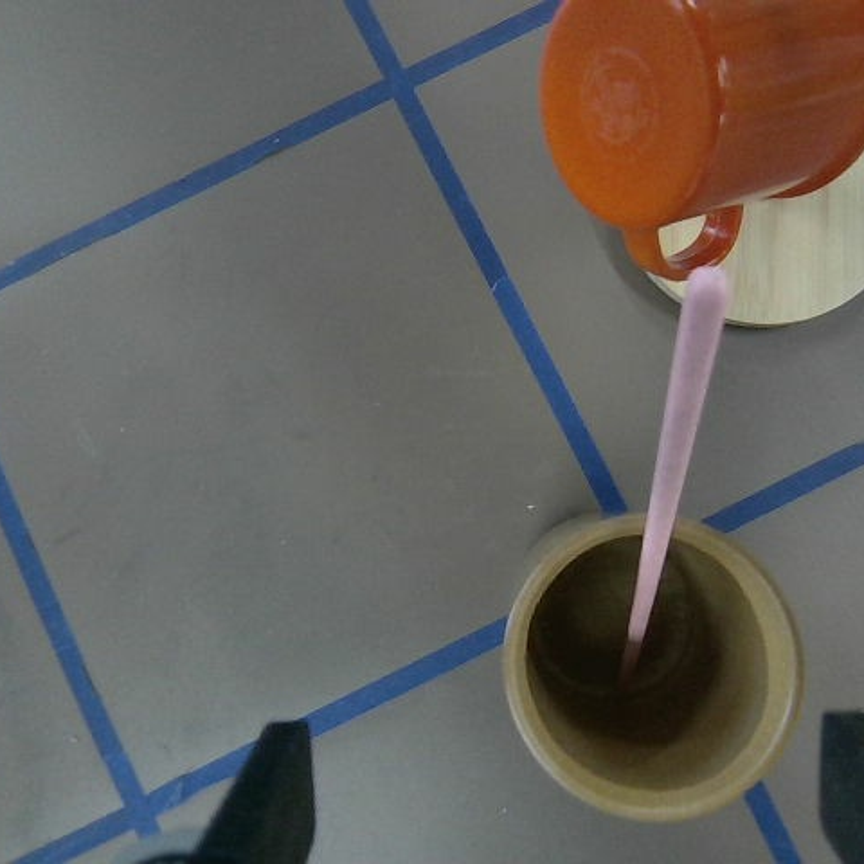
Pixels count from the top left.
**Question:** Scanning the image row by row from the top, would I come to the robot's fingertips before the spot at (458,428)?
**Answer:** No.

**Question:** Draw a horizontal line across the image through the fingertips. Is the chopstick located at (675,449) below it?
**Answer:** No.

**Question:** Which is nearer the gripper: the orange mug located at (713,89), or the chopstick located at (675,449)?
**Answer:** Of the orange mug located at (713,89) and the chopstick located at (675,449), the manipulator's fingertips sit nearer to the chopstick.

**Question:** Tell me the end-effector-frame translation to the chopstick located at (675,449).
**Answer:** The hand-frame displacement from the fingertips to the chopstick located at (675,449) is 1.1 inches to the right, 2.0 inches up and 1.4 inches forward.

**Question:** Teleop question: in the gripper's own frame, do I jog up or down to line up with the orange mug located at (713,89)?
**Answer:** To aim directly at the orange mug located at (713,89), the end effector must shift, in its own frame, up.

